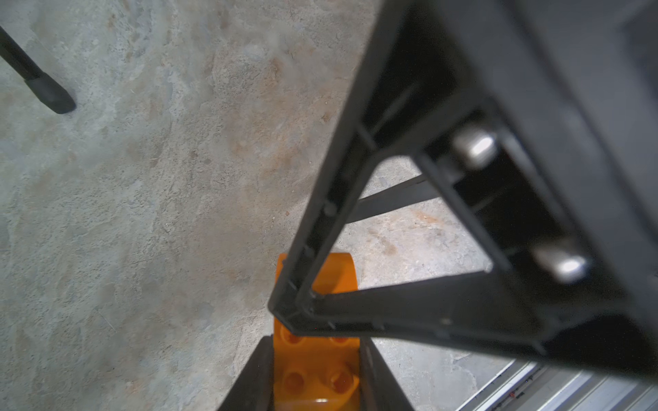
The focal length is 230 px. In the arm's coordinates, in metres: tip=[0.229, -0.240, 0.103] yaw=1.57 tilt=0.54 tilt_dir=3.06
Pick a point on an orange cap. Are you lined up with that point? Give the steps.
Orange cap: pixel (316, 373)
Where the gripper would land: (320, 346)
Error right in the image ≈ -0.002 m
Error up in the image ≈ 0.000 m
Image right, in the arm's axes = (cos(yaw), sin(yaw)) = (cos(1.57), sin(1.57)) = (0.001, 1.000)
Image up, in the arm's axes = (-sin(yaw), cos(yaw)) = (-1.000, 0.001)
Move = error right × image right + error up × image up = -0.002 × (0.001, 1.000) + 0.000 × (-1.000, 0.001) = (0.000, -0.002) m
Goal = tip + move = (0.229, -0.240) + (0.000, -0.002) = (0.229, -0.242) m
Distance to move = √(0.000² + (-0.002)²) = 0.002 m
Lined up (within 0.02 m)? 0.002 < 0.02, so yes
